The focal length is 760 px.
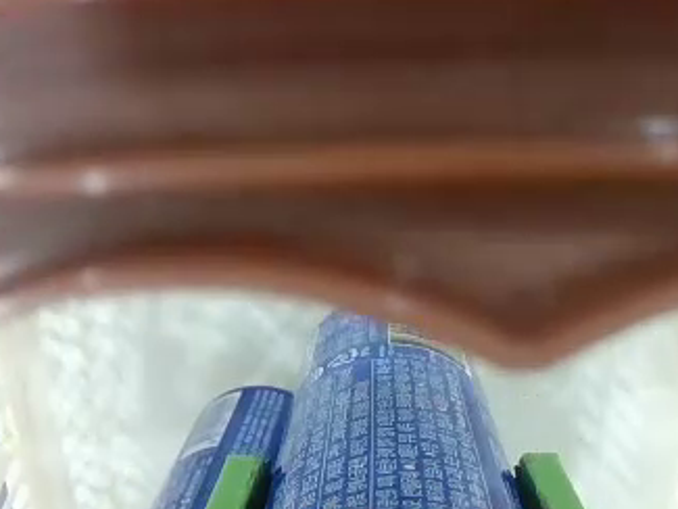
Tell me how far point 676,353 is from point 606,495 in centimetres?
5.9

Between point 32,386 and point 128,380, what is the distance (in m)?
0.037

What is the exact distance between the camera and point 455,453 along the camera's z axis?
4.91 inches

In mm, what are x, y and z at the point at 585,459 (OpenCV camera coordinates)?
(86, 71, 249)

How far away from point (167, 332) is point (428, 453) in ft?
0.480

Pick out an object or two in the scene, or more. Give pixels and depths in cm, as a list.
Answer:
- blue can (395, 466): 11.7 cm

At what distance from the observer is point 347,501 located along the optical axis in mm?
109

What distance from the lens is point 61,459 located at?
0.265 metres

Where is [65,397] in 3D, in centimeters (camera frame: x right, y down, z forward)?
(-9.9, 5.1, 25.8)

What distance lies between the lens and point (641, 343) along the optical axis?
0.236 metres

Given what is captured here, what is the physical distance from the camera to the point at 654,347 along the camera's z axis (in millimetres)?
236

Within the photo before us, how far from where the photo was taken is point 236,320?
0.806 ft

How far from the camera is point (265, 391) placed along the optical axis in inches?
9.63

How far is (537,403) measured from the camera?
0.245 m
